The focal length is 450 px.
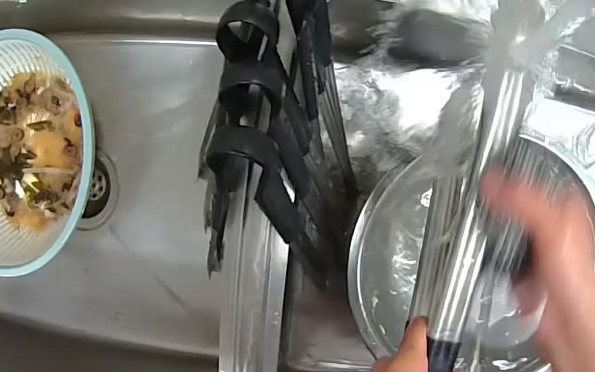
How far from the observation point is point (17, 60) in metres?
0.496

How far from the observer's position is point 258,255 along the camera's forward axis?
0.349m

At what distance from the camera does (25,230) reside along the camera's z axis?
0.545 meters

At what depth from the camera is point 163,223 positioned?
0.570m

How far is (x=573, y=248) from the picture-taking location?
0.209 m

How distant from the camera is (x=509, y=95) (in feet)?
0.769

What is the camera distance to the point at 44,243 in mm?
527
